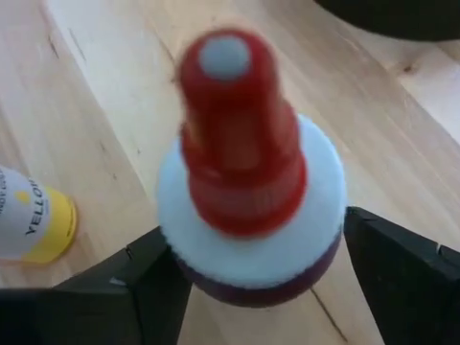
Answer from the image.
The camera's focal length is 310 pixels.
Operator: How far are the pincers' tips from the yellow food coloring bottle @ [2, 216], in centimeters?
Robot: 8.9
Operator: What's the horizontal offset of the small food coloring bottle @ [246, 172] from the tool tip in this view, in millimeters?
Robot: 11 left
